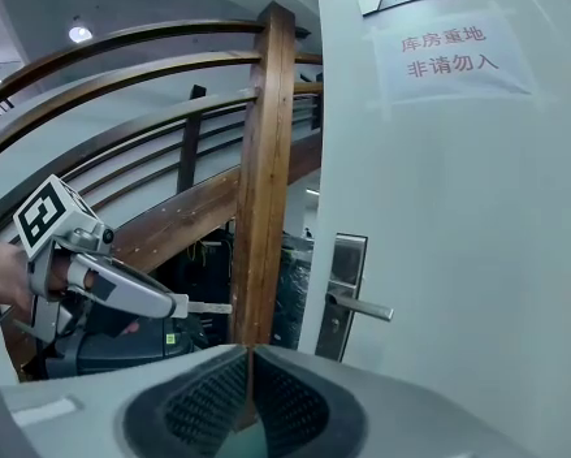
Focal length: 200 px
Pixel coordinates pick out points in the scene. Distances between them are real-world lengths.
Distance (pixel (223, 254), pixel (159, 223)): 25.2 in.
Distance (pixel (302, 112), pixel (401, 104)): 132.3 in.
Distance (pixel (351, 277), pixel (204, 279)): 40.7 in.
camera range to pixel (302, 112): 126.6 in.
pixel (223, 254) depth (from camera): 48.2 in.
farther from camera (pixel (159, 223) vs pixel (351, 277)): Pixel (159, 223).
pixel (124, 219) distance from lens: 57.3 in.
